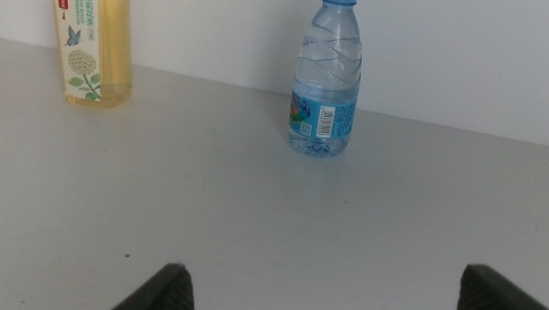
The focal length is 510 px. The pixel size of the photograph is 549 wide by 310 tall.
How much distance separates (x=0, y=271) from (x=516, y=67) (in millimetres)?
538

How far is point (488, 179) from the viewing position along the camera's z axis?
20.65 inches

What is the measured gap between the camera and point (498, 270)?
39.1cm

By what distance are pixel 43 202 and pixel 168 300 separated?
0.346 metres

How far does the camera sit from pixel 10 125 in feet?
1.684

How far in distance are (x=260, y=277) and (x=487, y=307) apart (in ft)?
0.876

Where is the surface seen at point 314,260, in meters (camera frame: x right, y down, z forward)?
(0.030, 0.078, 0.378)

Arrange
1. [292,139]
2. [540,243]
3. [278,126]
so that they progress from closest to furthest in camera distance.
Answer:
[540,243]
[292,139]
[278,126]

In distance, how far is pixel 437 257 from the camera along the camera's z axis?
398mm

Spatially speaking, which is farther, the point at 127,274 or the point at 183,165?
the point at 183,165

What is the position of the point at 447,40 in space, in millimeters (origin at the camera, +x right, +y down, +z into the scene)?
(196, -130, 579)

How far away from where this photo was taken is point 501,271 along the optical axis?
39.0 cm

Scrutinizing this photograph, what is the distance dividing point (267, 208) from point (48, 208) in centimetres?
17.0

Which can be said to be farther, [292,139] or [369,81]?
[369,81]

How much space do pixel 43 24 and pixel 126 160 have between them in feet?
1.059

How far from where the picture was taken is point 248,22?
626 mm

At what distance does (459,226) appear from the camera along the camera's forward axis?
0.441 m

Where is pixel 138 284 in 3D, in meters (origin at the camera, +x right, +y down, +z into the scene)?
(-0.088, 0.084, 0.337)

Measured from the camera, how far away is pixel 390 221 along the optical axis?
1.427 ft

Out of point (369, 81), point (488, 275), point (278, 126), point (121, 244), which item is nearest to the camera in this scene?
point (488, 275)

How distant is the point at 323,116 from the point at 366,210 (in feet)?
0.339

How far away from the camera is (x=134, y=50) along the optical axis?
682 mm

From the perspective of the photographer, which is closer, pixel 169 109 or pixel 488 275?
pixel 488 275
